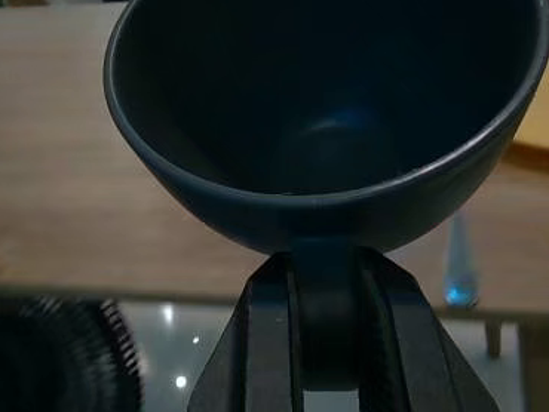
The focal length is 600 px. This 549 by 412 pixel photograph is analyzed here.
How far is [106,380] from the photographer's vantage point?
594mm

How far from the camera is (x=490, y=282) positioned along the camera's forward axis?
302mm

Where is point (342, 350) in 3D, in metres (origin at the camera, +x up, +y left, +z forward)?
(-0.022, -0.010, 0.092)

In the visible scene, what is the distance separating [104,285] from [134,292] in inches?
0.71

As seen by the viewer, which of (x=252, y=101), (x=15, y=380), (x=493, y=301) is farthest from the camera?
(x=15, y=380)

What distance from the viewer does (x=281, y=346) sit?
0.080m

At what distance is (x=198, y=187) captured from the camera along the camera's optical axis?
0.327 feet

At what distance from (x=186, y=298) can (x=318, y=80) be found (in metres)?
0.178

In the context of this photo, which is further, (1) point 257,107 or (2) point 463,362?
(1) point 257,107

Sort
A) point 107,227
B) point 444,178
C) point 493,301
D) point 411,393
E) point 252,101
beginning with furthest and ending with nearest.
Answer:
point 107,227 → point 493,301 → point 252,101 → point 444,178 → point 411,393

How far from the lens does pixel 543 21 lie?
0.325ft

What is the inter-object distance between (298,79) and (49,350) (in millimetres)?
520

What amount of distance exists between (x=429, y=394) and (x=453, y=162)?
3.5 cm

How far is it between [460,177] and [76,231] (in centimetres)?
31.4

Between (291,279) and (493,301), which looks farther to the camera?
(493,301)

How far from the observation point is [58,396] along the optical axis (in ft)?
1.972

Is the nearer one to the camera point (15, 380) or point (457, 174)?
point (457, 174)

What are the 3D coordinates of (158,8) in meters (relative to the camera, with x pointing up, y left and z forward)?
(0.044, 0.026, 0.132)

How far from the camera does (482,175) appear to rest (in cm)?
10.6

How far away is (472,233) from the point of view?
1.097 feet

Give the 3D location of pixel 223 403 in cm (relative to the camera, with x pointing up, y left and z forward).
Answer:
(-2.4, 0.6, 7.5)

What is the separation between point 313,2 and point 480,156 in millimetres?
73

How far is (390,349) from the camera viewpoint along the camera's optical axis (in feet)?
0.260
